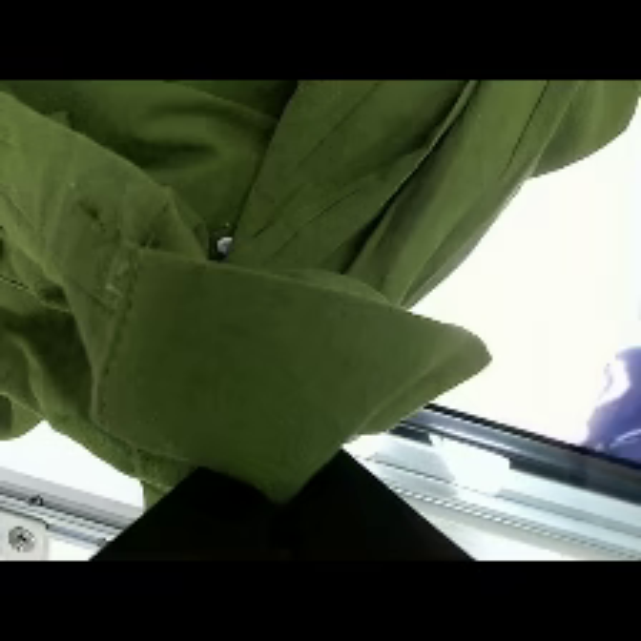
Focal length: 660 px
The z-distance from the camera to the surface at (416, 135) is 30.2 cm.
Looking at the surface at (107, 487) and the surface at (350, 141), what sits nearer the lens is the surface at (350, 141).
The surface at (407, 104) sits 29.7 cm from the camera.
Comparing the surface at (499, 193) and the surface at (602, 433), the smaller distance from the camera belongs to the surface at (499, 193).
